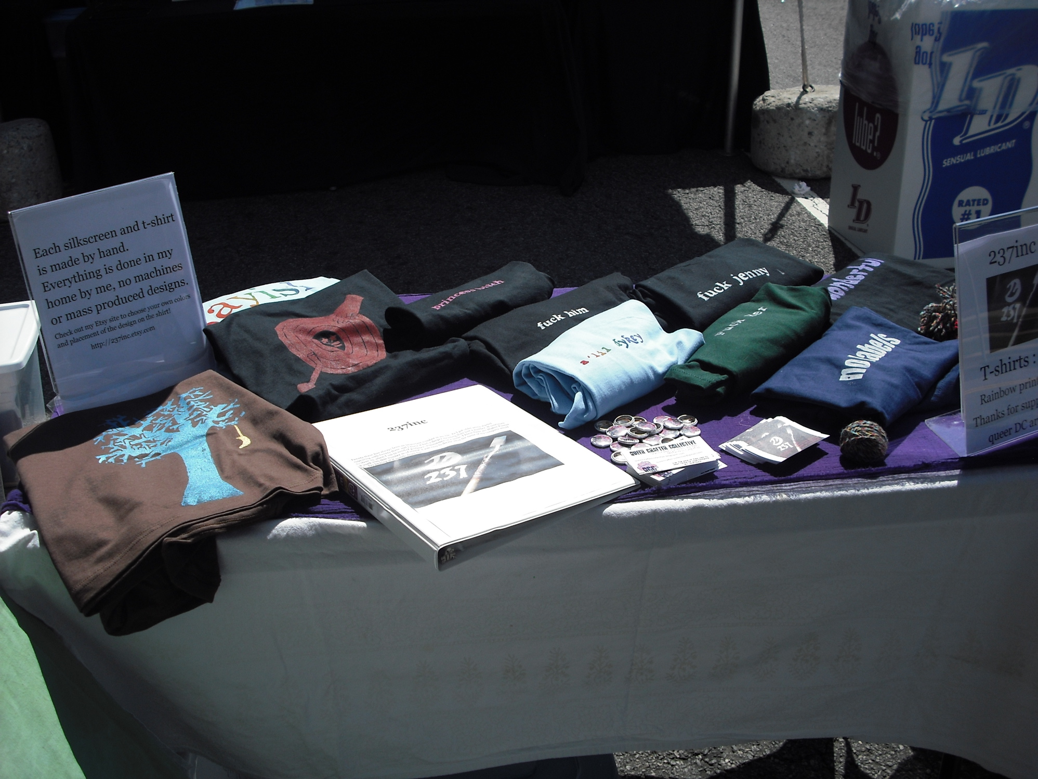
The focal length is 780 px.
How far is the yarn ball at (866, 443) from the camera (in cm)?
103.7
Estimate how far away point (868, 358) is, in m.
1.143
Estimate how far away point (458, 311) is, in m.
1.366
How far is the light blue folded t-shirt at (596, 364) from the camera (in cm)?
119.1
